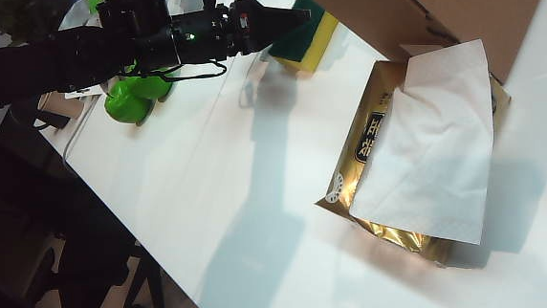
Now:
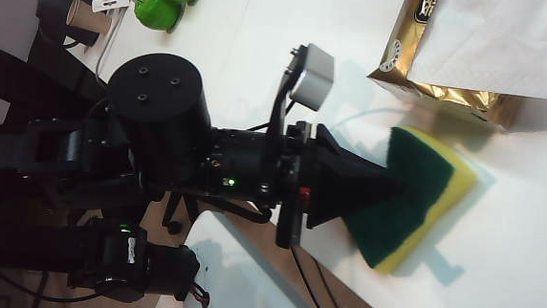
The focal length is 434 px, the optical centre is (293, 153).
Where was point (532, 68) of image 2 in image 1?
[458, 215]
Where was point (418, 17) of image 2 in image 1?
[358, 156]
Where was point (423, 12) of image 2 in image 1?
[362, 152]
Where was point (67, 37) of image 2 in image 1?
[37, 120]
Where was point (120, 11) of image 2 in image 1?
[92, 99]
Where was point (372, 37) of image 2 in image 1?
[324, 156]
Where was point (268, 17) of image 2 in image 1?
[231, 124]
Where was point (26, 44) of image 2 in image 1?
out of view
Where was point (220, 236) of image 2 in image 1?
out of view
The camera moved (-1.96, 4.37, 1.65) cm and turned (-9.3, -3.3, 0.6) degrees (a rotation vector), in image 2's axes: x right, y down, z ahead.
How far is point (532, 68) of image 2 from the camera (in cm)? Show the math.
Same point in image 1: (458, 215)
Lens distortion: small
Without the rotation = (458, 215) rotated by (9.3, 3.3, -0.6) degrees = (486, 143)
Shift in y = 143 - 68 = 75 px
Pixels from centre = 143 - 153 = -10 px
Depth = (focal length * move down - pixels from centre * move ahead) / shift = (434 * 4.37 - (-10) * 1.65) / 75 = (1896.58 - (-16.5)) / 75 = 1913.08 / 75 = 25.5 cm
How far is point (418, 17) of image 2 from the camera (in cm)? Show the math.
Same point in image 1: (358, 156)
Lens distortion: small
Without the rotation = (358, 156) rotated by (9.3, 3.3, -0.6) degrees = (384, 84)
Shift in y = 84 - 17 = 67 px
Pixels from centre = 84 - 153 = -69 px
Depth = (focal length * move down - pixels from centre * move ahead) / shift = (434 * 4.37 - (-69) * 1.65) / 67 = (1896.58 - (-113.85)) / 67 = 2010.43 / 67 = 30.0 cm
